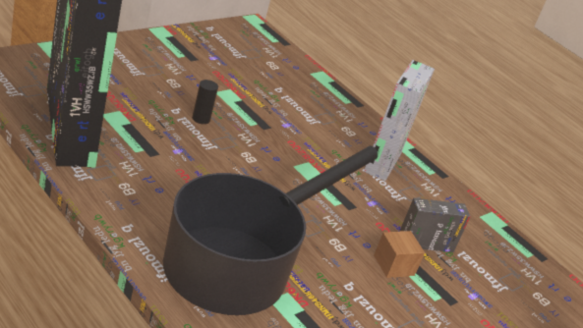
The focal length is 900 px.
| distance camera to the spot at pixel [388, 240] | 125 cm |
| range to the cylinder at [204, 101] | 142 cm |
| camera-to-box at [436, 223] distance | 130 cm |
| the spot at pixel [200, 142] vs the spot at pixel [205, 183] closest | the spot at pixel [205, 183] |
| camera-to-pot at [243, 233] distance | 125 cm |
